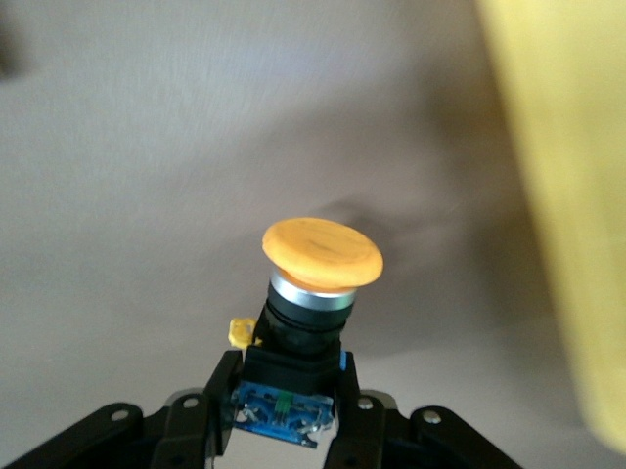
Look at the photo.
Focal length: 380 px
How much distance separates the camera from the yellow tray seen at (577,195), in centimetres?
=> About 14.7 centimetres.
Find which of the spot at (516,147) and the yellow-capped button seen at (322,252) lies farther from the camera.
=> The spot at (516,147).
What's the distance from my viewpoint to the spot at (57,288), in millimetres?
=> About 193 millimetres.
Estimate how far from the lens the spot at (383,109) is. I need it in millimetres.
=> About 146 millimetres.
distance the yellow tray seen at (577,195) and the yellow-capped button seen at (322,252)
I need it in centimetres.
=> About 10.5 centimetres.
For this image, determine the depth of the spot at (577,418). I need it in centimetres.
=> About 18.4 centimetres.
